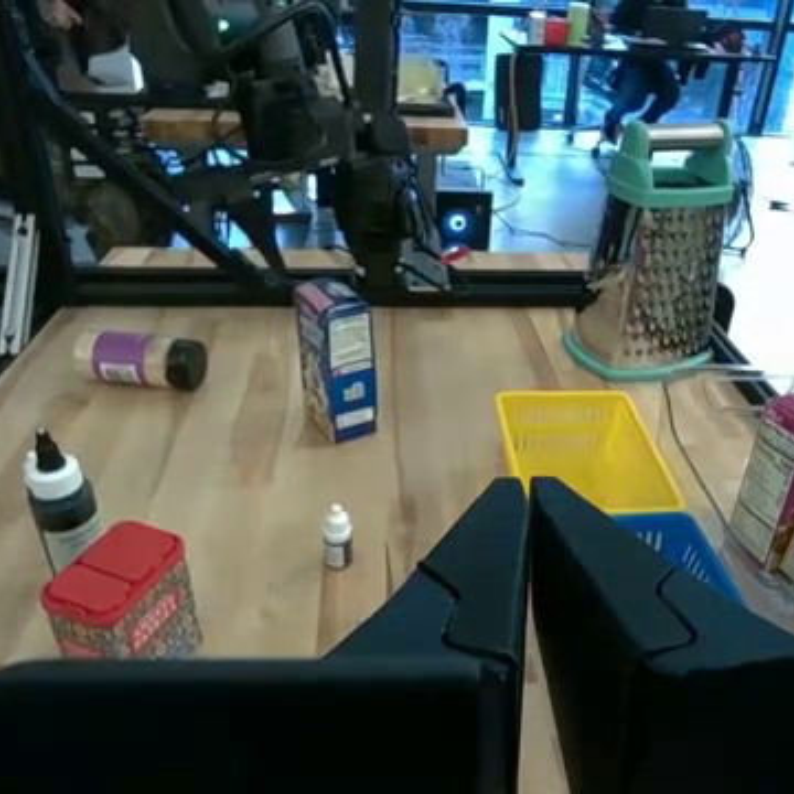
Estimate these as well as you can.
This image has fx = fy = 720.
Could you tell me whether the box at (331, 312) would fit into a gap 4.2 cm wide? Reply YES or NO.
Answer:
NO
how long is the thing, the box at (331, 312)
In centimetres, please. No need to be exact.
Answer:
13 cm
dist the box at (331, 312) to the red carton at (120, 607), in centimetres? No need to be exact.
Answer:
27 cm
